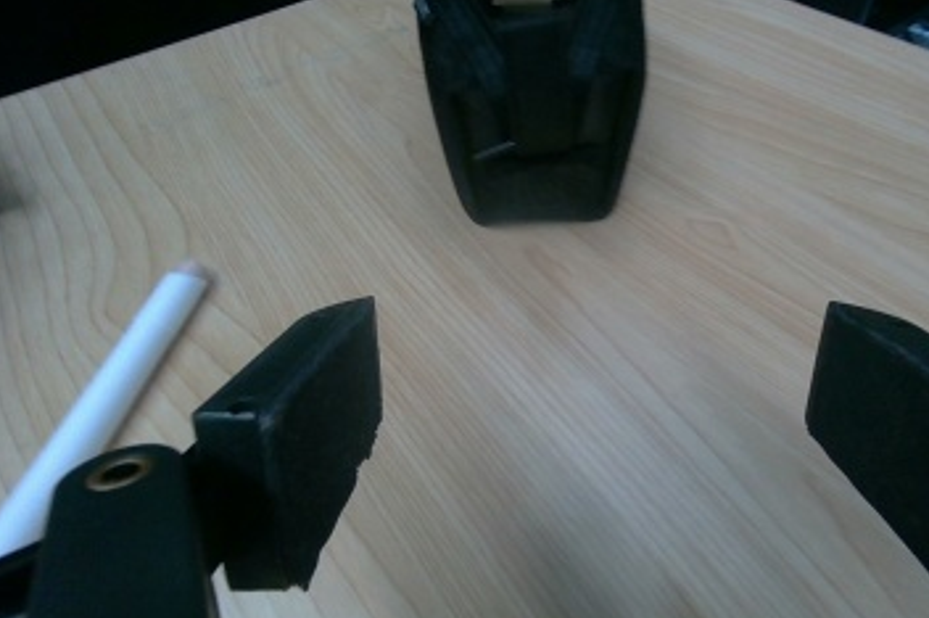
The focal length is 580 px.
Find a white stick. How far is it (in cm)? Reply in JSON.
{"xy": [77, 442], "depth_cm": 15.7}
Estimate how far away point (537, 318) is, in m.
0.192
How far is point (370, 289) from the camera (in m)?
0.203
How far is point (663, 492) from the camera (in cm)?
15.3
